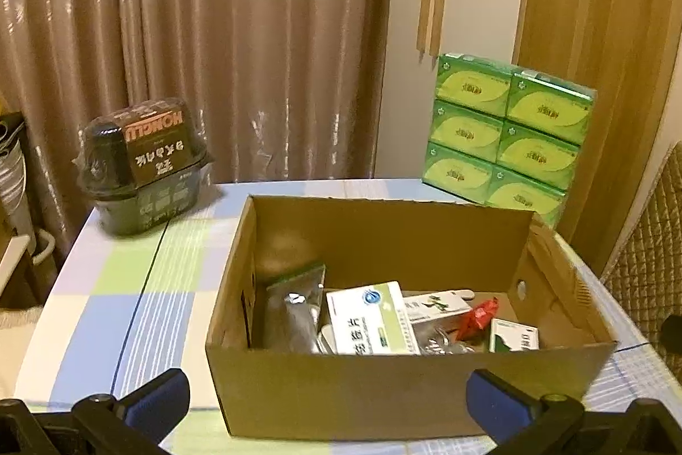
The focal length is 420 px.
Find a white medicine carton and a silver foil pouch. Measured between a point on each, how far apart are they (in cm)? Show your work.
White medicine carton: pixel (373, 320), depth ≈ 37.8 cm
Silver foil pouch: pixel (291, 306), depth ≈ 40.0 cm
Gap across the image ≈ 7.6 cm
Depth gap = 40.0 − 37.8 = 2.2 cm
Distance = √(gap across the image² + depth gap²) = √(7.6² + 2.2²) = 7.9 cm
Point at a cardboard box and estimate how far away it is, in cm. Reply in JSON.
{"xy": [411, 390], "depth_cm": 30.3}
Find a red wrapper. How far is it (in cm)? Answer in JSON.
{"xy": [476, 317], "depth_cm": 43.9}
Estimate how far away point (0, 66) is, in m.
1.060
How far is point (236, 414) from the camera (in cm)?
32.7
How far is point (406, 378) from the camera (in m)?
0.292
